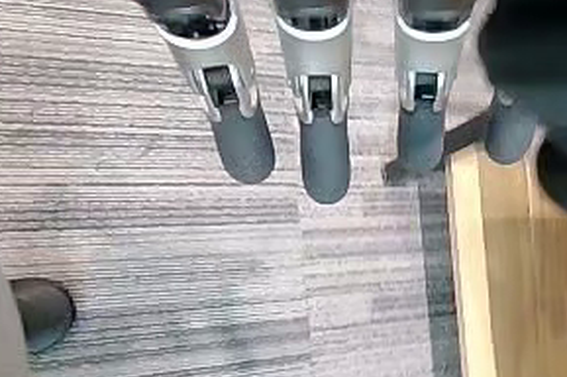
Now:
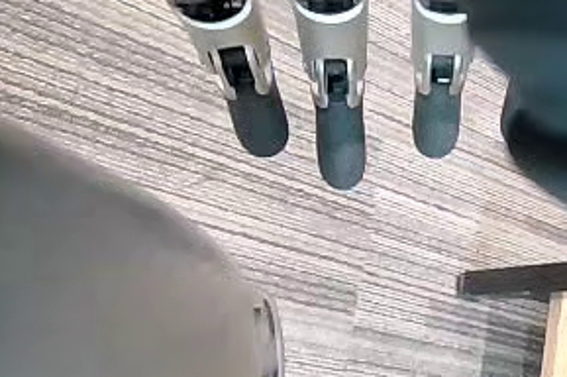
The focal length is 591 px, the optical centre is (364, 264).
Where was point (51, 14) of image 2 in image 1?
[1, 67]
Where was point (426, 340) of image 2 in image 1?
[367, 226]
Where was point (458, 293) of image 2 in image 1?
[384, 182]
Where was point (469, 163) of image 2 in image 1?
[368, 71]
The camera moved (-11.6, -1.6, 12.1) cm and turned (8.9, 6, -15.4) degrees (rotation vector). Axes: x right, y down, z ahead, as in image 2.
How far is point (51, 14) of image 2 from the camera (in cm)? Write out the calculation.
In image 1: (1, 67)
Lens distortion: small
With the camera's turn undone = (1, 67) rotated by (-8.9, -6, 15.4) degrees = (-11, 57)
Shift in x = -11 − 51 = -62 px
Pixels from centre = -11 − 364 = -375 px
Depth = (focal length × move right − pixels from centre × move ahead) ÷ shift = (591 × (-11.6) − (-375) × 12.1) ÷ (-62) = (-6855.6 − (-4537.5)) ÷ (-62) = -2318.1 ÷ (-62) = 37.4 cm
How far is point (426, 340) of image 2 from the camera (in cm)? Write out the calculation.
In image 1: (367, 226)
Lens distortion: small
With the camera's turn undone = (367, 226) rotated by (-8.9, -6, 15.4) degrees = (303, 311)
Shift in x = 303 − 426 = -123 px
Pixels from centre = 303 − 364 = -61 px
Depth = (focal length × move right − pixels from centre × move ahead) ÷ shift = (591 × (-11.6) − (-61) × 12.1) ÷ (-123) = (-6855.6 − (-738.1)) ÷ (-123) = -6117.5 ÷ (-123) = 49.7 cm
